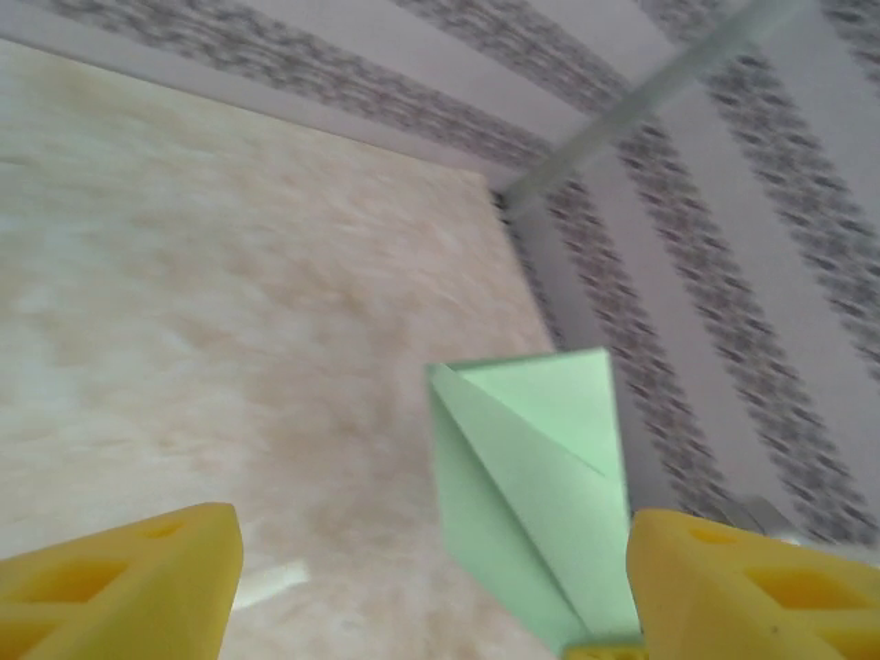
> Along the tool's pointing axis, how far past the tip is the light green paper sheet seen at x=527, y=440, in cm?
11.8 centimetres
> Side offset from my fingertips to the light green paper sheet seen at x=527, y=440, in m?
Right: 0.039 metres
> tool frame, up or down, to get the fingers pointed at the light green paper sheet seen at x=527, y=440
Down
